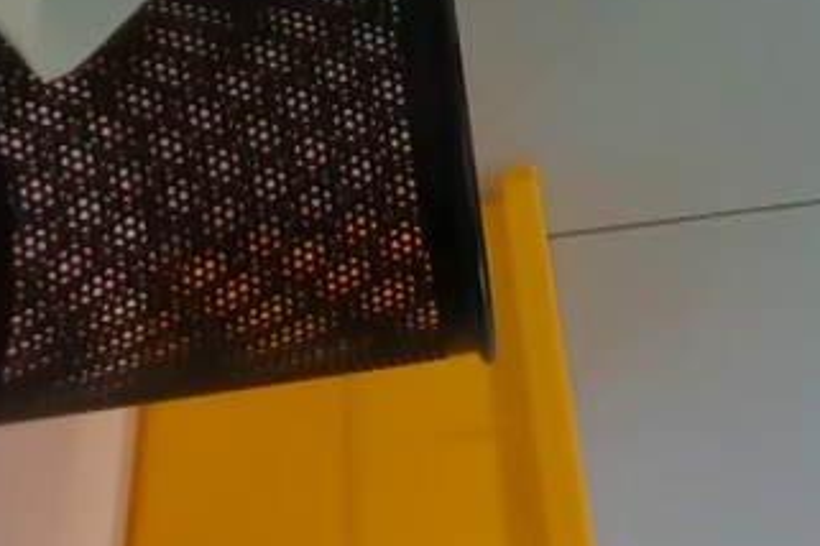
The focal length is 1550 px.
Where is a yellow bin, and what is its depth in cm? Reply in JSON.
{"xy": [374, 531], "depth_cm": 40.1}
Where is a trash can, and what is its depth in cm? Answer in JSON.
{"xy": [233, 205], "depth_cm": 25.2}
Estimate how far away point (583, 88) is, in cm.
47.4
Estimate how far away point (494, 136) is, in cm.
48.2
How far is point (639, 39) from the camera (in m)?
0.46
